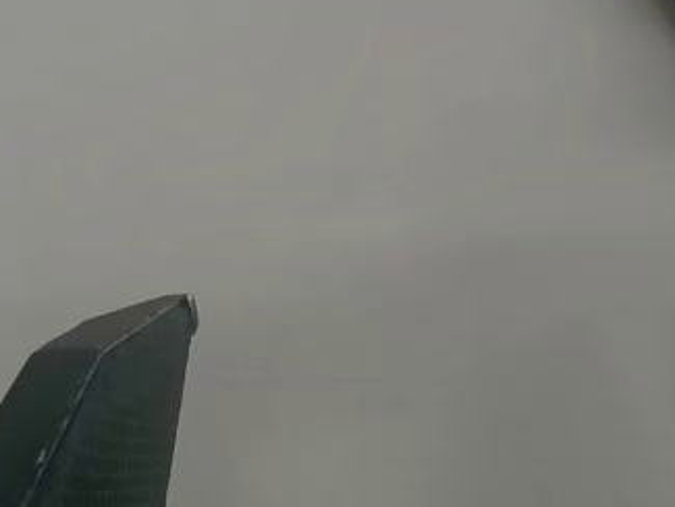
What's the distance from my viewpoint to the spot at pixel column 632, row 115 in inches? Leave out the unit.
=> 6.0
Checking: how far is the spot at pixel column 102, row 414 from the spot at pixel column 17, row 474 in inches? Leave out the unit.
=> 0.4
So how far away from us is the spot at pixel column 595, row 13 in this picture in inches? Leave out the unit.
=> 6.6
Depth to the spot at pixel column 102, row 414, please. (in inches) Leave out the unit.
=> 2.9
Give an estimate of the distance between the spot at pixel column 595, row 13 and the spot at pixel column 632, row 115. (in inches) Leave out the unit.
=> 1.1
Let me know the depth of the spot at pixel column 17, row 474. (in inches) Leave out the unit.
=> 2.4
